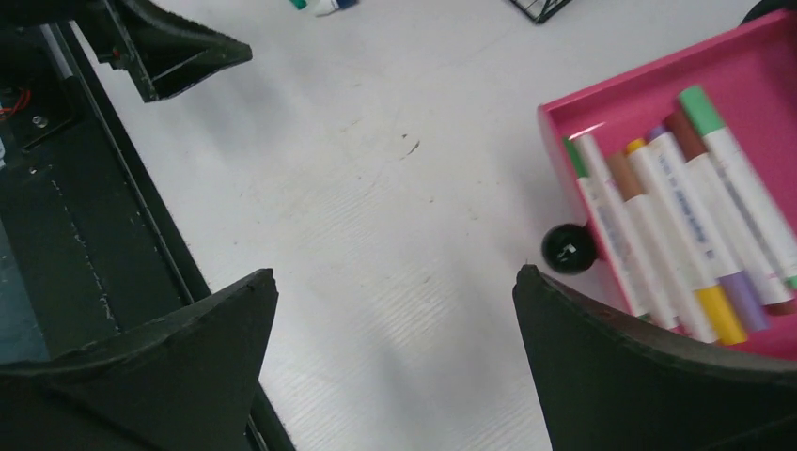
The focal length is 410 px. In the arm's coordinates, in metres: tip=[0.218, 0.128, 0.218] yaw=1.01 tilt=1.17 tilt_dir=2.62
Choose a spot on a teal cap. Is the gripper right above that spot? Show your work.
Teal cap: at (698, 107)
Spot straight below the gripper: (424, 319)
Offset right in the image ~ 0.169 m
Offset up in the image ~ 0.109 m
Image right, in the arm's axes = (cos(yaw), sin(yaw)) = (cos(1.01), sin(1.01)) = (0.532, 0.847)
Image up, in the arm's axes = (-sin(yaw), cos(yaw)) = (-0.847, 0.532)
Move = offset right * image right + offset up * image up = 0.169 * (0.532, 0.847) + 0.109 * (-0.847, 0.532) = (-0.002, 0.201) m
Goal = tip + move = (0.218, 0.128) + (-0.002, 0.201) = (0.216, 0.329) m
Length of the move = sqrt((-0.002)**2 + 0.201**2) = 0.201 m
Lined up (within 0.02 m)? 0.201 >= 0.02, so no
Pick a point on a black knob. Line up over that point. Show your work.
Black knob: at (569, 243)
Spot straight below the gripper: (424, 319)
Offset right in the image ~ 0.088 m
Offset up in the image ~ 0.031 m
Image right, in the arm's axes = (cos(yaw), sin(yaw)) = (cos(1.01), sin(1.01)) = (0.532, 0.847)
Image up, in the arm's axes = (-sin(yaw), cos(yaw)) = (-0.847, 0.532)
Move = offset right * image right + offset up * image up = 0.088 * (0.532, 0.847) + 0.031 * (-0.847, 0.532) = (0.021, 0.091) m
Goal = tip + move = (0.218, 0.128) + (0.021, 0.091) = (0.239, 0.219) m
Length of the move = sqrt(0.021**2 + 0.091**2) = 0.093 m
Lined up before the move (within 0.02 m)? 0.093 >= 0.02, so no
